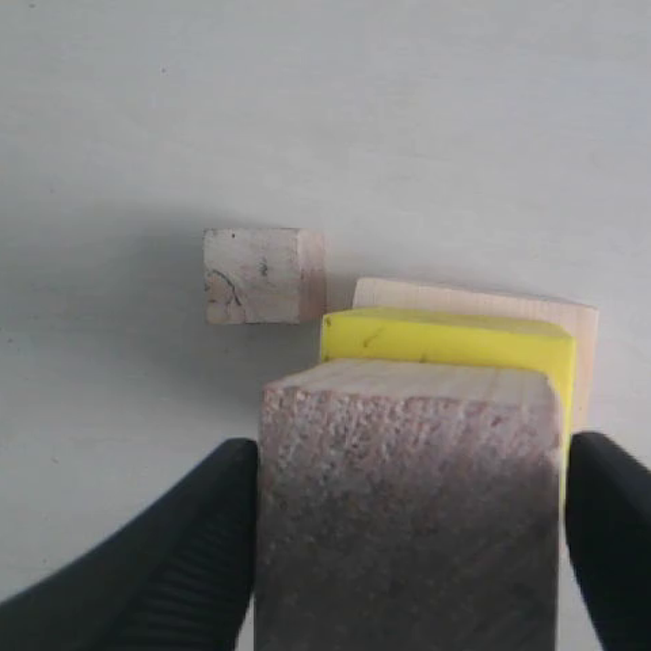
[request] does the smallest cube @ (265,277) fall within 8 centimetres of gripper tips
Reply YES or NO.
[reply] NO
